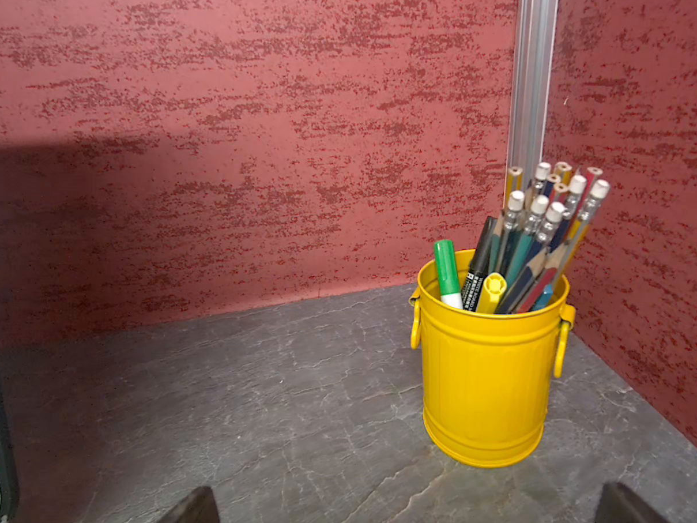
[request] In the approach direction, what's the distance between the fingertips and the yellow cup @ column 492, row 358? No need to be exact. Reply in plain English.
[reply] The approach depth from the fingertips to the yellow cup @ column 492, row 358 is about 13 cm.
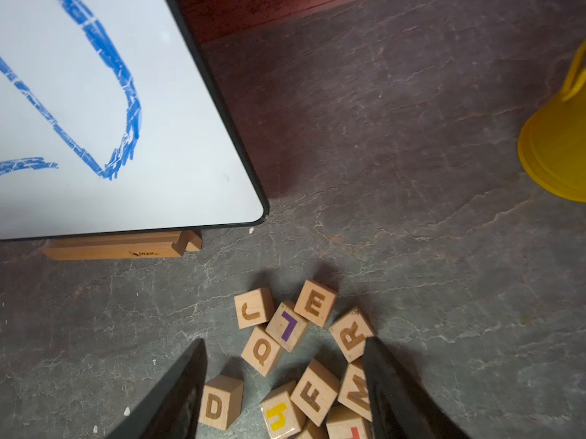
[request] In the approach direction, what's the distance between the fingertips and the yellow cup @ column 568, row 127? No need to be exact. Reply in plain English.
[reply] The approach depth from the fingertips to the yellow cup @ column 568, row 127 is about 12 cm.
